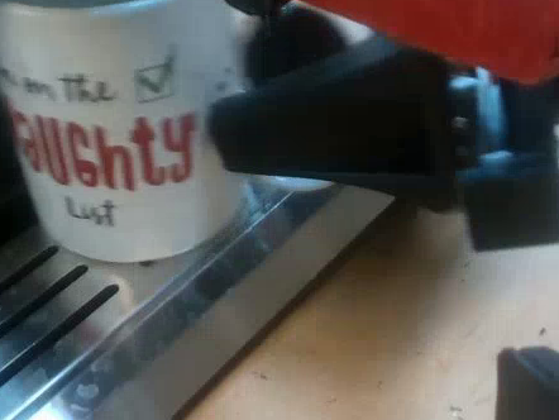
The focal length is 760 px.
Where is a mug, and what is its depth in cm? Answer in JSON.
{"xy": [114, 51], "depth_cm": 20.6}
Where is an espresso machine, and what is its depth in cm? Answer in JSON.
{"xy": [52, 363], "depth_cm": 23.6}
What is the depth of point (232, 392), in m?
0.29
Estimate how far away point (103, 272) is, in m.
0.26
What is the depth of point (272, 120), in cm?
22.0
